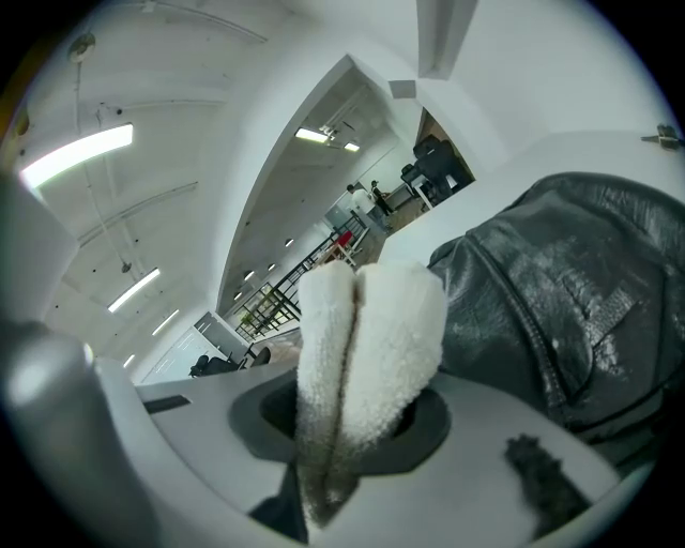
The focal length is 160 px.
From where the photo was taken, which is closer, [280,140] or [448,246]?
[448,246]

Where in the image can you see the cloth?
[369,344]

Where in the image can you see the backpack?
(557,290)

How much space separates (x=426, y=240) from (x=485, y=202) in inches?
8.18

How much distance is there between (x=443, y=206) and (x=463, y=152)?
1.124 m

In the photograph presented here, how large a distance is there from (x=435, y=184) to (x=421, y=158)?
1.292 ft

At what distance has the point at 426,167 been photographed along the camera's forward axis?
1.599 m

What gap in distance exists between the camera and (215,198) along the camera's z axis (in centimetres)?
215.0

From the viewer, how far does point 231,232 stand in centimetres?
244.4

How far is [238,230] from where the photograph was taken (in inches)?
95.59

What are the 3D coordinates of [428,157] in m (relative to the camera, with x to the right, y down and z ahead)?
(0.970, -1.365, 1.505)

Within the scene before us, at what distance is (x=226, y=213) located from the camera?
2.242m

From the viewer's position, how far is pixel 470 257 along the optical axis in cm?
15.9

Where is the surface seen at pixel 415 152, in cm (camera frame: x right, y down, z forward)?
(84.1, -146.1, 155.5)

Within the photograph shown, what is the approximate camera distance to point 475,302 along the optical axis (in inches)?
5.00

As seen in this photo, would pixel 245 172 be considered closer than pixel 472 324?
No

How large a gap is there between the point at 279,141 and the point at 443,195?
2.064 meters

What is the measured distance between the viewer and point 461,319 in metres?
0.131

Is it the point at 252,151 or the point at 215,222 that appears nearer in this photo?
the point at 252,151
